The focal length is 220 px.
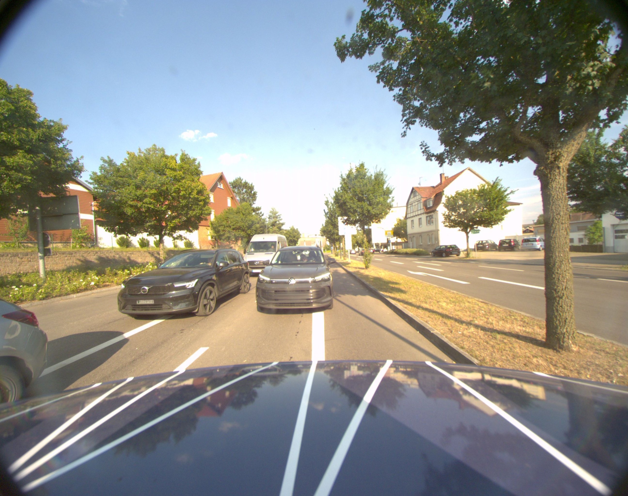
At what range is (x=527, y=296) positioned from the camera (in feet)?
22.1

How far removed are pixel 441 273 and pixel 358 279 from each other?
5387 mm

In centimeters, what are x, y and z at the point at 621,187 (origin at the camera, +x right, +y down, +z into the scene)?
(1474, -305, 1063)

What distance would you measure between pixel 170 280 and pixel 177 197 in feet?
41.6

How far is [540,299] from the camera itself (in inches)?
248

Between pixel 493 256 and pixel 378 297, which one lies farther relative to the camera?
pixel 493 256

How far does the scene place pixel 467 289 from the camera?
309 inches

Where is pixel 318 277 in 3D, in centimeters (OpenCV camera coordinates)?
(8, 62, 506)

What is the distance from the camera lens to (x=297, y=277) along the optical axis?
498 cm

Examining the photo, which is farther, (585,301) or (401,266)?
(401,266)

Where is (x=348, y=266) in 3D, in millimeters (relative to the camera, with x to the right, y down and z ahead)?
(2629, 1253, 17307)

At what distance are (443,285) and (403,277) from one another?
2.42 meters

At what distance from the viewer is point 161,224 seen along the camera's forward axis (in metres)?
15.4

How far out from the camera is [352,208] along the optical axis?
455 inches

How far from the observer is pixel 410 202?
4130cm

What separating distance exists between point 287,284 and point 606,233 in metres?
34.1

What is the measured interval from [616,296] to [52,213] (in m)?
20.1

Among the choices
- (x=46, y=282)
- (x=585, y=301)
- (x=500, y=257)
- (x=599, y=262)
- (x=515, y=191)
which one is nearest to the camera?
(x=585, y=301)

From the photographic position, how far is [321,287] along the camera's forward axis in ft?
16.0

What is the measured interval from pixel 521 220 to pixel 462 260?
68646 millimetres

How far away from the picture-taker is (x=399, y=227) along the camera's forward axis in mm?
50504

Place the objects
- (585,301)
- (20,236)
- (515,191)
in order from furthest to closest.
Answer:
(515,191), (20,236), (585,301)

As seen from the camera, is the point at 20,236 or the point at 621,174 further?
the point at 20,236
